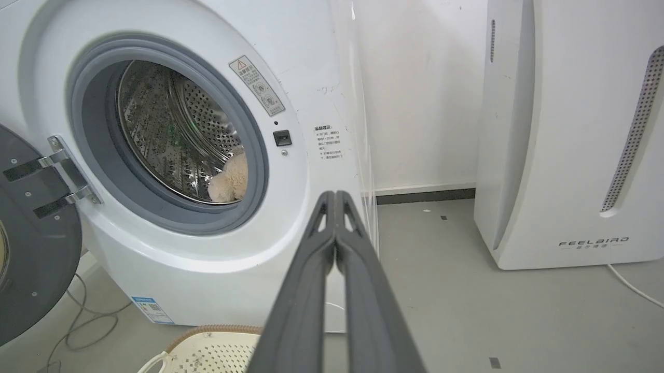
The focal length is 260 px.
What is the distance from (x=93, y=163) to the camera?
434 mm

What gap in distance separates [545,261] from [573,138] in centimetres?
32.5

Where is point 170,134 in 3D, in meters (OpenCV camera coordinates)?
(-0.383, -0.122, 0.605)

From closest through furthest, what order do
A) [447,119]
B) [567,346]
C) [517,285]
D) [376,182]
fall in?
[567,346] < [517,285] < [447,119] < [376,182]

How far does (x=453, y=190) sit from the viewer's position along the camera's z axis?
90.2 centimetres

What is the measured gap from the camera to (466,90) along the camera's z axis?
73.9cm

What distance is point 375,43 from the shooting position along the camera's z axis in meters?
0.717

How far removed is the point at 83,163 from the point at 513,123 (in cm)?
79.4

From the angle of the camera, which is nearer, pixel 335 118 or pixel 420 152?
pixel 335 118

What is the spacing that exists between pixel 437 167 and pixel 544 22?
544 mm

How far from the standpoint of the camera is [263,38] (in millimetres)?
281

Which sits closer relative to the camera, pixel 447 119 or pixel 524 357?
pixel 524 357

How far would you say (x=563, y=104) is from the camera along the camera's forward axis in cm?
40.9

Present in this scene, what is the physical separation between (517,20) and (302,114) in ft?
1.303

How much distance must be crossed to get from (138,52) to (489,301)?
0.811 meters

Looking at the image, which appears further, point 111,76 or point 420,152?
point 420,152

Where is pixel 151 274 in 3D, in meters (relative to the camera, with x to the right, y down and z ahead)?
(-0.390, 0.194, 0.545)

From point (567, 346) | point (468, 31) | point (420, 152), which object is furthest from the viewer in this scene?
point (420, 152)

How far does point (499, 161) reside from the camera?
1.826 feet

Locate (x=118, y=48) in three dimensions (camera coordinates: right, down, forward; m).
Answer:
(-0.282, -0.182, 0.326)

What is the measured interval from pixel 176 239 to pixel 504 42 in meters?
0.730

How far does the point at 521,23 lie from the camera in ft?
1.294

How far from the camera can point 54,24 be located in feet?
1.046
